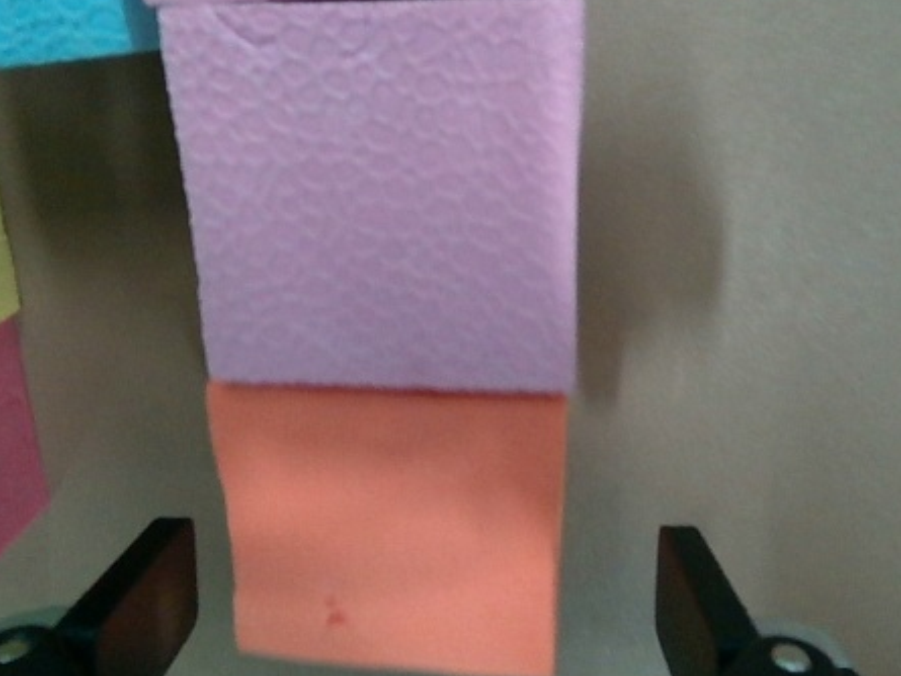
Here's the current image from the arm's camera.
- Report the horizontal and vertical correction that brings the gripper in line with the orange block at (x=397, y=515).
- 3 mm left, 23 mm up
- Tell me the distance from the viewpoint to the orange block at (x=397, y=515).
- 134 mm
